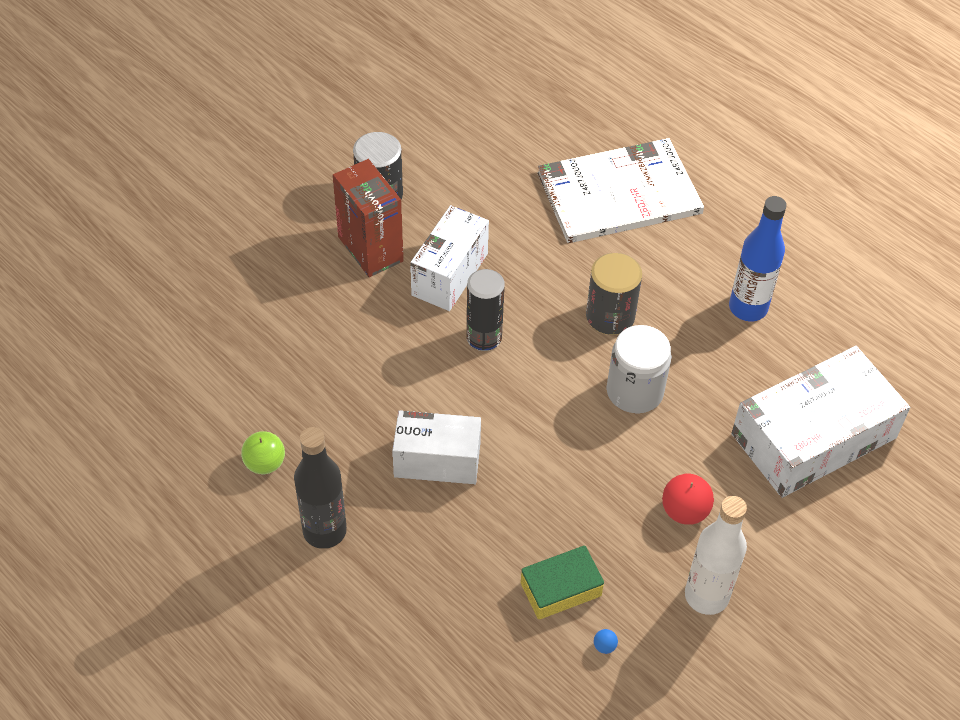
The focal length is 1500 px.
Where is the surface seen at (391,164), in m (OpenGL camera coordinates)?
(-0.135, 0.298, -2.289)

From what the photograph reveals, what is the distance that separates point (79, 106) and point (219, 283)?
18.10 inches

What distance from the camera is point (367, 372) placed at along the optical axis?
2.189 meters

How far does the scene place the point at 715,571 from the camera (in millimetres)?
1876

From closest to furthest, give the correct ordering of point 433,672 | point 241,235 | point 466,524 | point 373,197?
1. point 433,672
2. point 466,524
3. point 373,197
4. point 241,235

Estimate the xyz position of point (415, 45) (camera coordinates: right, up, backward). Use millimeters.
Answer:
(-112, 544, -2593)

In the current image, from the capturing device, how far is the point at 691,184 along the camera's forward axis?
7.850 feet

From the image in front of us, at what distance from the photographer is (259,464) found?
2047mm

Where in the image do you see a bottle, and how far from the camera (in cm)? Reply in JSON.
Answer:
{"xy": [319, 493], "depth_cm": 190.4}

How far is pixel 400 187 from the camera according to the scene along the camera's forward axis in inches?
92.67

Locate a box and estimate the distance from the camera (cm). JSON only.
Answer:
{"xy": [449, 257], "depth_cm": 221.4}

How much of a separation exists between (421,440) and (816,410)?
21.47 inches

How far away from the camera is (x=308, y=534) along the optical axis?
200.0 cm

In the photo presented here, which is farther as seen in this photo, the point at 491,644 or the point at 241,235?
the point at 241,235

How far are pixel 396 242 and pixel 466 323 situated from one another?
0.579 ft

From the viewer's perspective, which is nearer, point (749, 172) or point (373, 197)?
point (373, 197)

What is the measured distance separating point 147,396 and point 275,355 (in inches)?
7.60

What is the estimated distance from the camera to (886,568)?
6.614 ft

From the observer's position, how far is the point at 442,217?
2.259 metres
